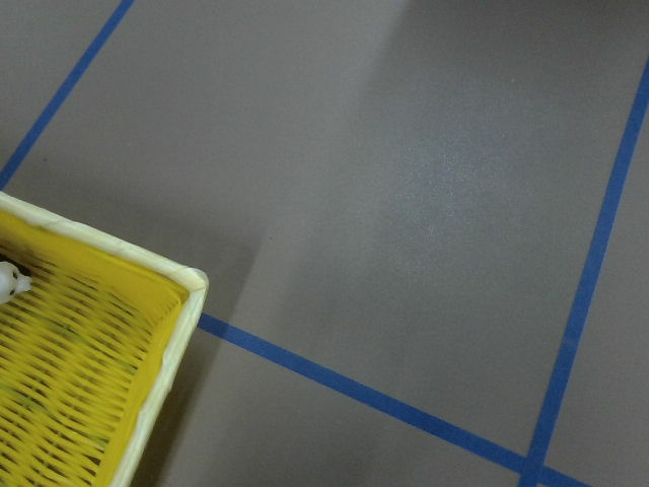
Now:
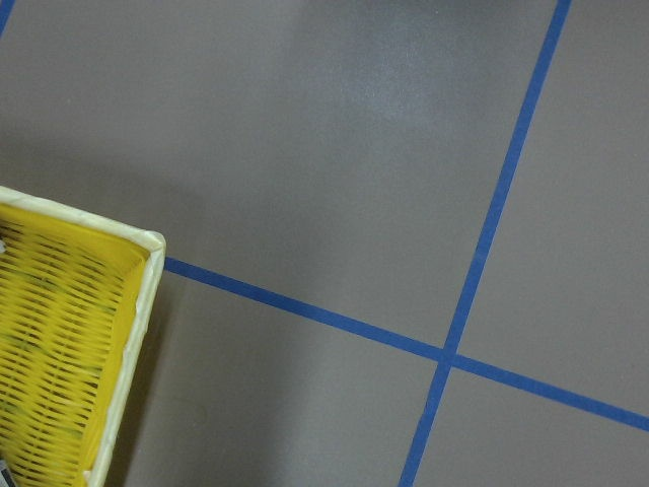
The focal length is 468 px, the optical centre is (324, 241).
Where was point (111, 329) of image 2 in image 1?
[128, 391]
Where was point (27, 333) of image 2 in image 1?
[34, 388]
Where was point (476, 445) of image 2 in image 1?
out of view
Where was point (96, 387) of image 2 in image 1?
[98, 463]
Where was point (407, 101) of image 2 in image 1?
[481, 165]
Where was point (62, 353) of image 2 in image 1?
[67, 416]
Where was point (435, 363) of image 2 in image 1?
[517, 476]
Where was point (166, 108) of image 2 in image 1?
[224, 157]
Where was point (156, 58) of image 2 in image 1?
[221, 109]
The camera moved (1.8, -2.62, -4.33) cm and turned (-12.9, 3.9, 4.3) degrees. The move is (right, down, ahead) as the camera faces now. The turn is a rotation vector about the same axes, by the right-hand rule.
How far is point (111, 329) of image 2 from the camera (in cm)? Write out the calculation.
Same point in image 1: (128, 391)
Lens distortion: small
With the camera's turn undone = (128, 391) rotated by (12.9, -3.9, -4.3) degrees = (108, 299)
Parallax in y = 299 - 329 = -30 px
Pixels from centre = 299 - 241 = 58 px
Depth = (focal length × move down - pixels from centre × move ahead) / parallax = (468 × (-2.62) - 58 × (-4.33)) / (-30) = (-1226.16 - (-251.14)) / (-30) = -975.02 / (-30) = 32.5 cm
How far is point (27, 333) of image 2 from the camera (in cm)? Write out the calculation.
Same point in image 1: (34, 388)
Lens distortion: small
With the camera's turn undone = (34, 388) rotated by (12.9, -3.9, -4.3) degrees = (12, 304)
Parallax in y = 304 - 333 = -29 px
Pixels from centre = 304 - 241 = 63 px
Depth = (focal length × move down - pixels from centre × move ahead) / parallax = (468 × (-2.62) - 63 × (-4.33)) / (-29) = (-1226.16 - (-272.79)) / (-29) = -953.37 / (-29) = 32.9 cm
